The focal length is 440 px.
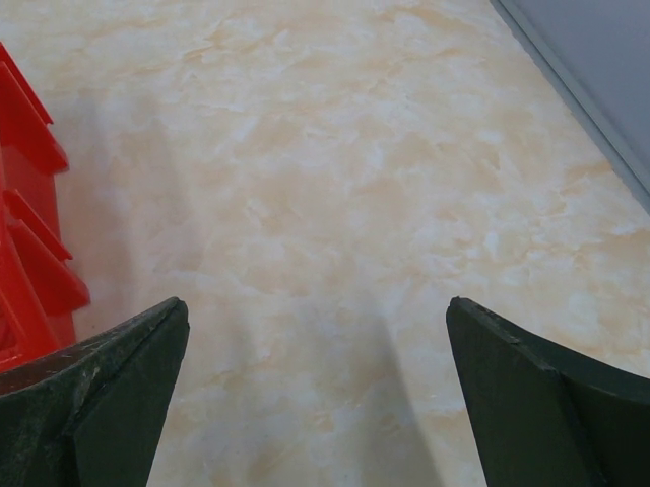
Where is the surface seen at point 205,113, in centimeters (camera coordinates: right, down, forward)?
(-7.6, -8.3, 28.0)

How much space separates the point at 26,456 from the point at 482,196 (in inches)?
9.35

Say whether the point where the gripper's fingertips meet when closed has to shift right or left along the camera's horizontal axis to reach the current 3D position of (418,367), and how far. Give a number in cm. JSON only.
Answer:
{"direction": "right", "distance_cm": 4.4}

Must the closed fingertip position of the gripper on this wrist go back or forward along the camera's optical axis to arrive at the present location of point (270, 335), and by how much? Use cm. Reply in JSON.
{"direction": "forward", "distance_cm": 5.7}

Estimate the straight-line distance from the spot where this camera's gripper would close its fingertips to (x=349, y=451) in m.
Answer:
0.074

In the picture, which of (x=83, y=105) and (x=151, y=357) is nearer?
(x=151, y=357)

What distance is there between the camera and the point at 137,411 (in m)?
0.109

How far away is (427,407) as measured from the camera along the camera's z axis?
0.191 metres

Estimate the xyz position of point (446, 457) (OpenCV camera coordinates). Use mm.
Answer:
(51, 89, 181)

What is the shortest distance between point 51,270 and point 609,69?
398 millimetres

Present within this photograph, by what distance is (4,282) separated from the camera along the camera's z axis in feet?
0.502

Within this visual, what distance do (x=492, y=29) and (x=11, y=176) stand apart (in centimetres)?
33.3

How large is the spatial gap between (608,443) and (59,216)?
0.258 metres

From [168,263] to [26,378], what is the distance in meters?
0.146

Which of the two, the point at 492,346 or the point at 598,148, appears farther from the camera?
the point at 598,148

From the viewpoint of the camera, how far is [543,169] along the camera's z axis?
26.4cm

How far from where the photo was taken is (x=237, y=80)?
29.7cm

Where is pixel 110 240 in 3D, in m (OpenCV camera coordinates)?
(-0.112, -0.001, 0.230)

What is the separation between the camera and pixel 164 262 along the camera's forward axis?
0.224m

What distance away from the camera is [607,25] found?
333 millimetres

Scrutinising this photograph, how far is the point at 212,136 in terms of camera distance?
0.270 meters

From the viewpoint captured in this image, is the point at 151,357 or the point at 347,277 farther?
the point at 347,277

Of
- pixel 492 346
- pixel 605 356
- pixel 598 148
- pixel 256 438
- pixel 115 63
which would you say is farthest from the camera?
pixel 115 63

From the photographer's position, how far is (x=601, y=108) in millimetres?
325

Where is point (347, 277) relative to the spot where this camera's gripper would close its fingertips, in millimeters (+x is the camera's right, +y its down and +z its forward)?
(13, -4, 74)

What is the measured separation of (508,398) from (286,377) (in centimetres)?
11.4

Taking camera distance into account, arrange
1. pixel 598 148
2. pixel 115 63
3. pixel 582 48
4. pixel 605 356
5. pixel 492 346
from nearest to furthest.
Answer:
pixel 492 346
pixel 605 356
pixel 598 148
pixel 115 63
pixel 582 48
